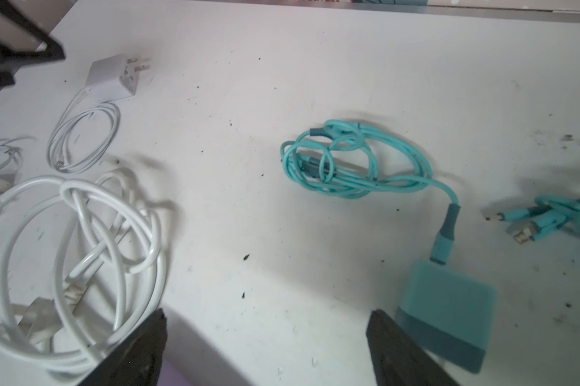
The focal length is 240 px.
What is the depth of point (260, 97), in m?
0.267
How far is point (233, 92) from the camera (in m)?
0.280
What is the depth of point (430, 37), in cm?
24.5
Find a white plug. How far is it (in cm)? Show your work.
Pixel: (112, 75)
Edge pixels: (101, 102), (126, 54)
Size in pixels = sqrt((126 - 101)^2 + (102 - 54)^2) = 54 px
Physical size: about 6.8 cm
Depth = focal length * physical size / size in pixels = 240 * 6.8 / 54 = 30.2 cm
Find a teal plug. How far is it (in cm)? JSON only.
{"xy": [445, 311], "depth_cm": 13.7}
